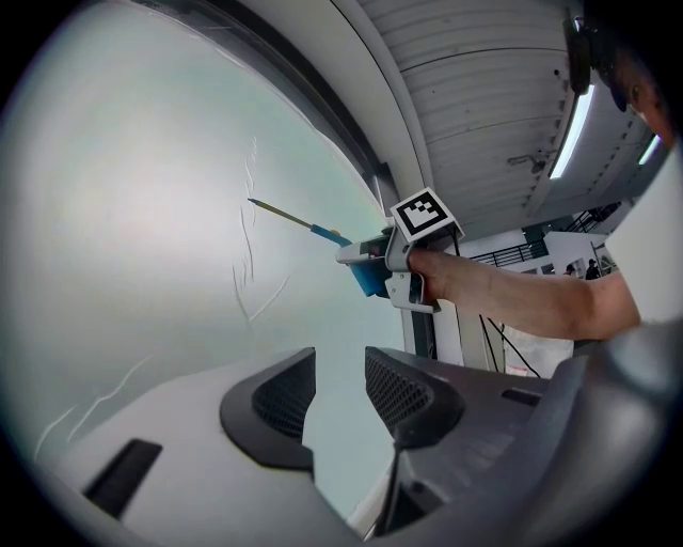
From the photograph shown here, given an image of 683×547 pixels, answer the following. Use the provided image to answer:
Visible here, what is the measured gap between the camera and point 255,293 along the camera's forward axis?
0.195 m

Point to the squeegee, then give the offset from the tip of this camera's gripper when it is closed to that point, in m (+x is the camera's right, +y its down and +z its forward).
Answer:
(311, 224), offset (-0.066, -0.151, 0.214)

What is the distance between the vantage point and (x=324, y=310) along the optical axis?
30.4 cm

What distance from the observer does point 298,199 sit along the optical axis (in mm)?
308

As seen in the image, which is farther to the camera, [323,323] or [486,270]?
[323,323]

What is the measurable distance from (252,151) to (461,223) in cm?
329.5

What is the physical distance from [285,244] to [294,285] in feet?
0.231

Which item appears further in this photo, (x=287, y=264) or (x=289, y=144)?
(x=289, y=144)

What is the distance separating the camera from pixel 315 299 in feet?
0.948

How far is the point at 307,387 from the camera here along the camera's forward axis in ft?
0.278

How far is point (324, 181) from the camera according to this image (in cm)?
41.7

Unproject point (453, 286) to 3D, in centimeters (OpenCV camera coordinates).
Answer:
(14.8, 2.0, 18.3)

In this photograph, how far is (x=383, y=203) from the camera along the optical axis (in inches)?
41.26

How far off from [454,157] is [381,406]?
6.987ft

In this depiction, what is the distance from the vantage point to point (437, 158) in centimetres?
132.8

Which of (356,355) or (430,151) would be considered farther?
(430,151)

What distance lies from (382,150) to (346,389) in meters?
1.441

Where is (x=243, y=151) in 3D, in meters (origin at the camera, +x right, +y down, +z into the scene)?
(-0.161, -0.204, 0.211)
